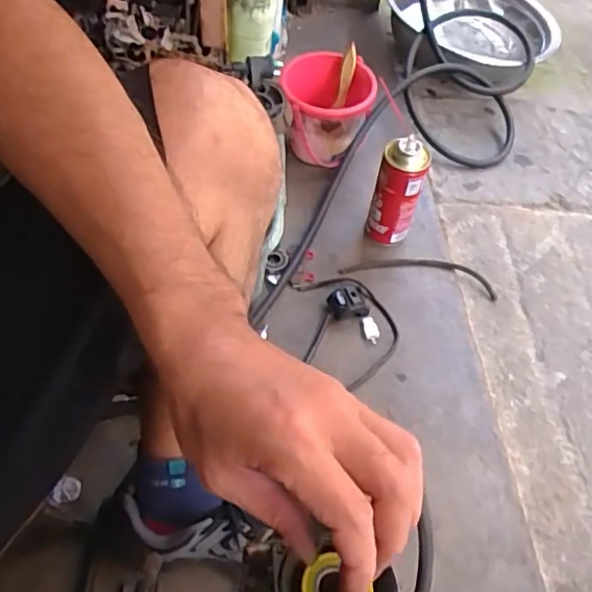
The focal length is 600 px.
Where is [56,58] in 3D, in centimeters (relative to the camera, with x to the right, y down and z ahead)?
(-12.9, -12.8, 32.5)

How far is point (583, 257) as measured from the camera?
3.291 ft

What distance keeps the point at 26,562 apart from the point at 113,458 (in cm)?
14.1

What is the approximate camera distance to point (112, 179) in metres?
0.319

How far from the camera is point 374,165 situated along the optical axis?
106.4cm

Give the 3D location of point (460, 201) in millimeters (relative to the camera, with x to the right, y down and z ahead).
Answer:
(281, -161, 1028)

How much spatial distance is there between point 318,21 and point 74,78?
1087mm

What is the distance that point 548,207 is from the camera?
105.4cm

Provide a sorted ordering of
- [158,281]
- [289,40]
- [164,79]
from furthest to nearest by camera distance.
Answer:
[289,40] → [164,79] → [158,281]

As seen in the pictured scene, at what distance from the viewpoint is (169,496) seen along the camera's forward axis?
584mm

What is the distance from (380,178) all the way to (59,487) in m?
0.575

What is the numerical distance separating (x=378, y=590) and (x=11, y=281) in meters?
0.284

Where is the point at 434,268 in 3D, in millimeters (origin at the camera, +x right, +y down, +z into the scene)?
(212, -42, 922)

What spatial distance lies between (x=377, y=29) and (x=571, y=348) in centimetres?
82.5

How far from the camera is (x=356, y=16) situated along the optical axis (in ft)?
4.320

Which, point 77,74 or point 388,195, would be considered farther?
point 388,195

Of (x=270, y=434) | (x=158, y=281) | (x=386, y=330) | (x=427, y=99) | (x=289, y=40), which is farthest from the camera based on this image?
(x=289, y=40)

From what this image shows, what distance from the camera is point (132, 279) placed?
1.011ft

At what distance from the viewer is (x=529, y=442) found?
2.567 ft

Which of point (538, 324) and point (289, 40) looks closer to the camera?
point (538, 324)

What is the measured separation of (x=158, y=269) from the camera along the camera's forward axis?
30.7cm

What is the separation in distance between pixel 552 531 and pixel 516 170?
63.8 cm

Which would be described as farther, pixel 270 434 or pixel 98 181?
pixel 98 181
